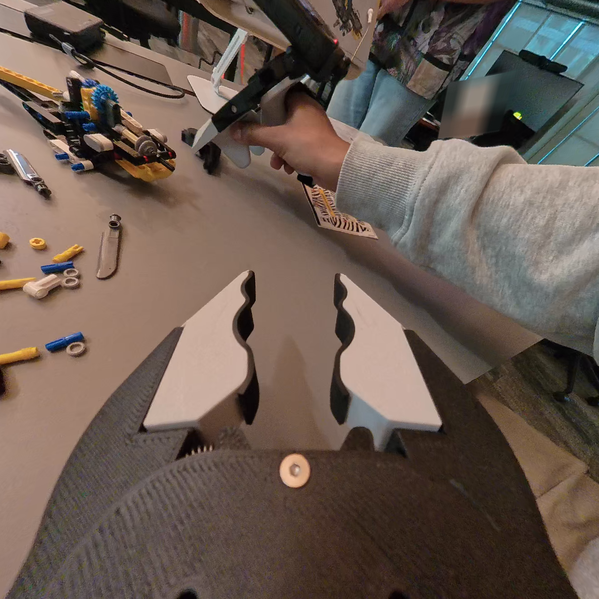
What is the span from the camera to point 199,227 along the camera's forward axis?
0.245 m

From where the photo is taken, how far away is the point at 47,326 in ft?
0.474

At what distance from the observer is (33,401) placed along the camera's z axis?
0.123 meters

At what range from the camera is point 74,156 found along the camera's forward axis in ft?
0.735

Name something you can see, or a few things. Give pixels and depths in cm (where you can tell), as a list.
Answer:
- grey table [201, 226]: 24.6 cm
- part-built lego model [107, 129]: 22.6 cm
- striped sticker sheet [340, 220]

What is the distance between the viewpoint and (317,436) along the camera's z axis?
6.57 inches

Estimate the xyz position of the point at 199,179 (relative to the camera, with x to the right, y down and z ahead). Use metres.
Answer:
(-0.117, -0.140, 0.294)

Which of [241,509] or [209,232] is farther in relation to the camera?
[209,232]

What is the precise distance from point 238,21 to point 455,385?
489 millimetres

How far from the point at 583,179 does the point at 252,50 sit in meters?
6.025

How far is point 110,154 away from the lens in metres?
0.223

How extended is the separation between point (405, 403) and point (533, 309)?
0.707ft

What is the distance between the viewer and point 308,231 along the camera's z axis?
1.050 ft

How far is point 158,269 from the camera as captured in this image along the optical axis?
0.647ft

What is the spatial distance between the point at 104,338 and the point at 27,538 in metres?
0.089

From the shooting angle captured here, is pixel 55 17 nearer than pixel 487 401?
No

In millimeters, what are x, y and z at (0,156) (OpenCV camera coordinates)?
(-230, -110, 194)

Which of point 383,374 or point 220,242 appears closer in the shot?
point 383,374
